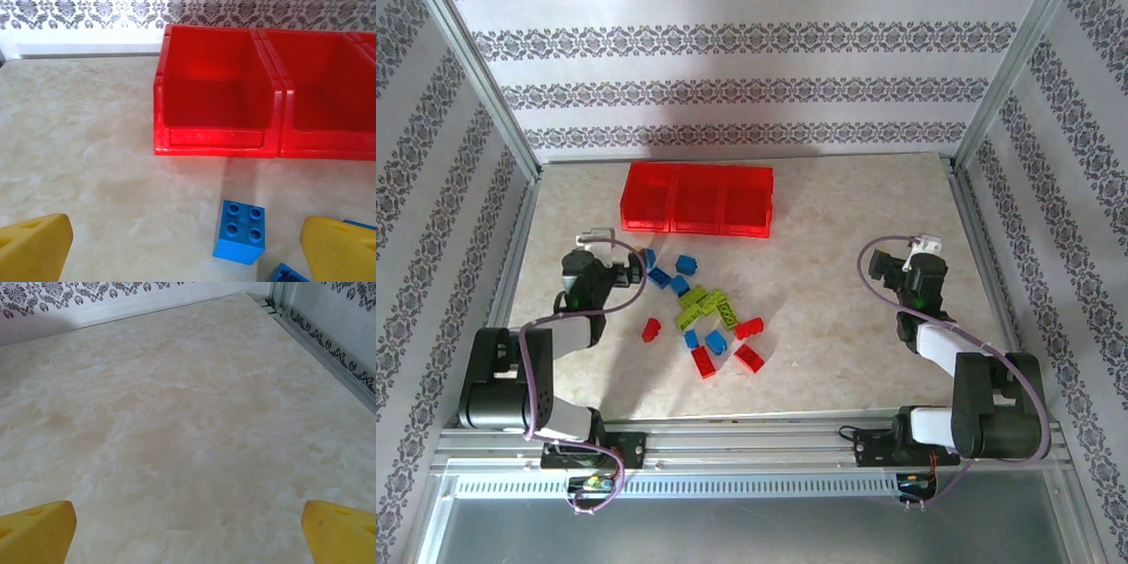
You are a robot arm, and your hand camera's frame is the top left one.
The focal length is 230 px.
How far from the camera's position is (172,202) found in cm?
21.8

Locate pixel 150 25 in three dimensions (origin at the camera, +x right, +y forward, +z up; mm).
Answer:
(-59, 399, 204)

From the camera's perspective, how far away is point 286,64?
332mm

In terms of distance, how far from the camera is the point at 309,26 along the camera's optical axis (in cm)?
41.7

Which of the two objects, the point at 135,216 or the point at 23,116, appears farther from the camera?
the point at 23,116

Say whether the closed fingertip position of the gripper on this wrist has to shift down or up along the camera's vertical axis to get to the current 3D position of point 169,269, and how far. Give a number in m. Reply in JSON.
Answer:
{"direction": "down", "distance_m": 0.064}

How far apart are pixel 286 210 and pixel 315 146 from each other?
6.8 centimetres

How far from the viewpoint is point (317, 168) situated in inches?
9.83

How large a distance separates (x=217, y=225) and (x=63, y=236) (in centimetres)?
14.3

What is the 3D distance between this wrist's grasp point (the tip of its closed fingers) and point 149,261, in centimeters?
11.1

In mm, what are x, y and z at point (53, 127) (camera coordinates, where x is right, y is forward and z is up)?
(-161, 282, 19)

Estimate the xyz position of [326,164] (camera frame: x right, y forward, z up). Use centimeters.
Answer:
(15.8, 25.3, -2.4)

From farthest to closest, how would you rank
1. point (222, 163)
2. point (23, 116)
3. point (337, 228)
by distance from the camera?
point (23, 116)
point (222, 163)
point (337, 228)

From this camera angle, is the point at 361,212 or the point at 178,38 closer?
the point at 361,212

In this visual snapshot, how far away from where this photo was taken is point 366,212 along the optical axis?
215mm

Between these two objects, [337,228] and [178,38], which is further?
[178,38]

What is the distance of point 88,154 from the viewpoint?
0.834 ft

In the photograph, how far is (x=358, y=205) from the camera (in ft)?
0.722

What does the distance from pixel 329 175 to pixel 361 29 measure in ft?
1.163

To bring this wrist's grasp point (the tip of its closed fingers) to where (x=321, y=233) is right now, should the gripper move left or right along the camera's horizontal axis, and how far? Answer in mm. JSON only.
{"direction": "right", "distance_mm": 48}

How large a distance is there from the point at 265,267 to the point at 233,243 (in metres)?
0.049

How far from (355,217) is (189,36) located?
0.911 feet

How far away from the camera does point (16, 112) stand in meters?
0.299

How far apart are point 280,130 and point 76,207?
0.669 ft

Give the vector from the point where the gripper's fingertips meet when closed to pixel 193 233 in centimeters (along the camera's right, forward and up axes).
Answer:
(0.7, 10.5, -4.3)

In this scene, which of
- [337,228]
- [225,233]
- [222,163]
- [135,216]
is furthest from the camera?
[222,163]

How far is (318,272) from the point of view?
3.31 inches
